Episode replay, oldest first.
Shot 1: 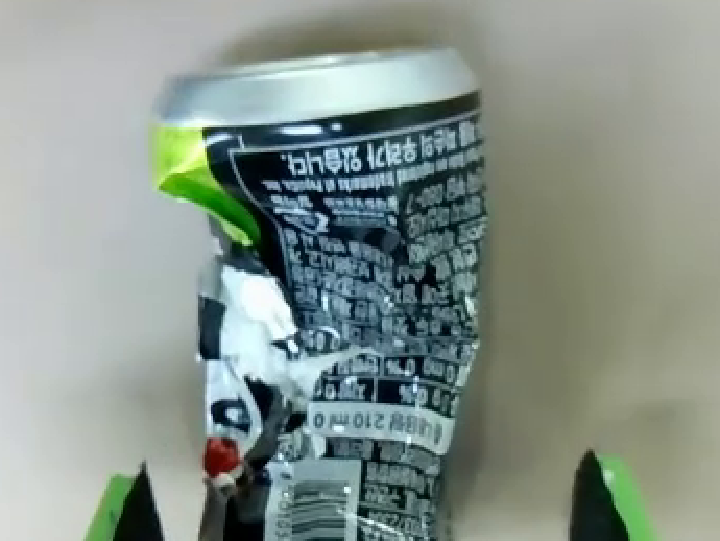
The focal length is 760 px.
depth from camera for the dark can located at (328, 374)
Roughly 113 millimeters from the viewpoint.
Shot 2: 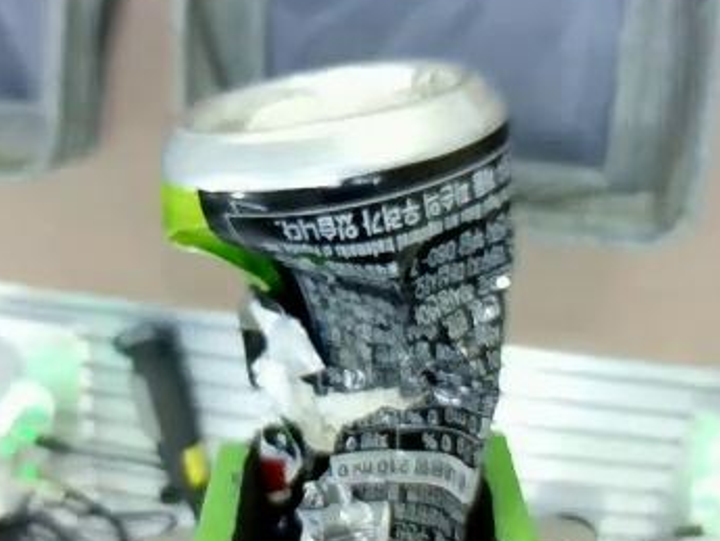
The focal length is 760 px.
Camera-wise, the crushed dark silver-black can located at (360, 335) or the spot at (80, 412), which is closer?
The crushed dark silver-black can located at (360, 335) is the nearer one.
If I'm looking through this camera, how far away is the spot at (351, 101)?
Estimated at 101 millimeters.
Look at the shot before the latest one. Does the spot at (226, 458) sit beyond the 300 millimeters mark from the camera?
no
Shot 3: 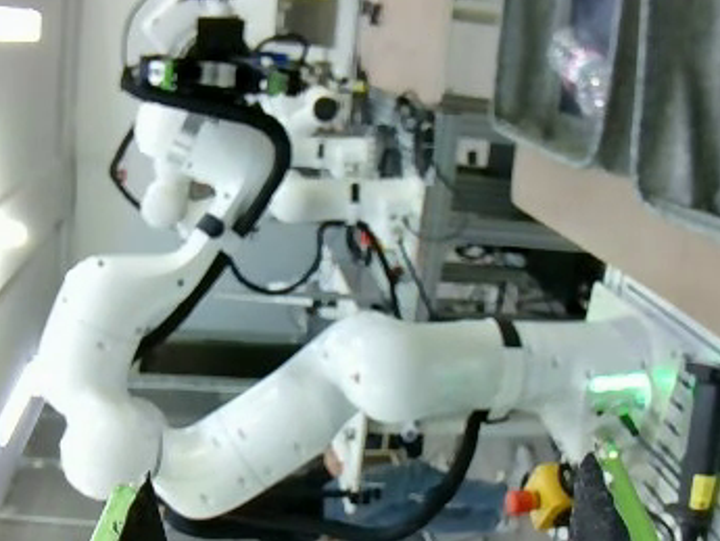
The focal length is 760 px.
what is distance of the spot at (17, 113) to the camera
Maybe 4149 millimeters.
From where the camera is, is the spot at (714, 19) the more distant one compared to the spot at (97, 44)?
no
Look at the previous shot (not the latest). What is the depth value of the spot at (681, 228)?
About 399 millimeters from the camera.
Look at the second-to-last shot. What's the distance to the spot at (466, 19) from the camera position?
I'd estimate 438 millimeters.
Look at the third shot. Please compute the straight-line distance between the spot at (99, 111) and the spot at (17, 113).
approx 1214 millimeters
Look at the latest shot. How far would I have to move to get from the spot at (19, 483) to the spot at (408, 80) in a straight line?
Somewhere around 3223 millimeters.
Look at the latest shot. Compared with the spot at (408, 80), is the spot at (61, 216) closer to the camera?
no
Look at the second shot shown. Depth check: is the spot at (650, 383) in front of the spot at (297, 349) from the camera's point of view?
no
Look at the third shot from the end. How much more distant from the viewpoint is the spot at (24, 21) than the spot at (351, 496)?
By about 23 millimeters.
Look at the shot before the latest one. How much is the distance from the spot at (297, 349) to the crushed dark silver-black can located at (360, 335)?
roughly 10 millimeters
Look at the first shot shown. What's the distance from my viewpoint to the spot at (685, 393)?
It's 148 millimeters away.
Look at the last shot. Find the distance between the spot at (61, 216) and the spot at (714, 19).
Estimated: 5329 millimeters.
